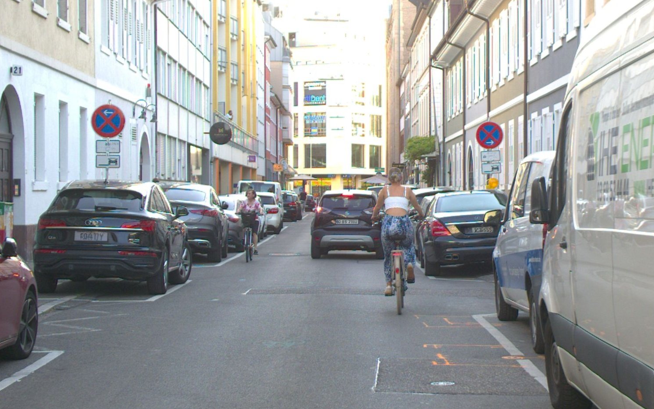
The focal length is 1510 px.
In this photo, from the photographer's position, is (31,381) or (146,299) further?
(146,299)

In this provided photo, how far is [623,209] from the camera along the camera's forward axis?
285 inches

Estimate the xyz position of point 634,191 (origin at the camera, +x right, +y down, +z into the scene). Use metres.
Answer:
(1.44, -0.06, 7.01)

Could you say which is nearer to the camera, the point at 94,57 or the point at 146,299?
the point at 146,299

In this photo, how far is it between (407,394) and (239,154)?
68.6 meters

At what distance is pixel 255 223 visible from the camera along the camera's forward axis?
107 feet

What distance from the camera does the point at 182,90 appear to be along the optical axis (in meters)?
54.6

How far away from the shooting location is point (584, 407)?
990 cm

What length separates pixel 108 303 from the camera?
67.0 feet

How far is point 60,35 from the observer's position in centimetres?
3171

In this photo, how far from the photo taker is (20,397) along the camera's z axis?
36.6 ft

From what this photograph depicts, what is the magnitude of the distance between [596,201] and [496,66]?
48.9 meters

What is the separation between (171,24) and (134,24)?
742cm

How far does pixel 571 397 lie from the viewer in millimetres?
10027

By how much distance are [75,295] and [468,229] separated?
7549 millimetres

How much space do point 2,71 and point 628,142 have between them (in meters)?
20.7

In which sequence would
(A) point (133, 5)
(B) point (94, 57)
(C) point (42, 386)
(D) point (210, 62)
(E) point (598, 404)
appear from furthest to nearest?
(D) point (210, 62), (A) point (133, 5), (B) point (94, 57), (C) point (42, 386), (E) point (598, 404)

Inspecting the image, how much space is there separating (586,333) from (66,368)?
566 centimetres

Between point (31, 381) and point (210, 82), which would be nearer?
point (31, 381)

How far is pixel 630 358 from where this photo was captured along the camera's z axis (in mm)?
7222

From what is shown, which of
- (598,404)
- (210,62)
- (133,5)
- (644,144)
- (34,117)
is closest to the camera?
(644,144)

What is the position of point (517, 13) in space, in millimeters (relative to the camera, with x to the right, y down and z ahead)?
(6375, -6361, 50425)

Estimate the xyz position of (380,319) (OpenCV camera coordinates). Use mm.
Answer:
(629, 1344, 17794)
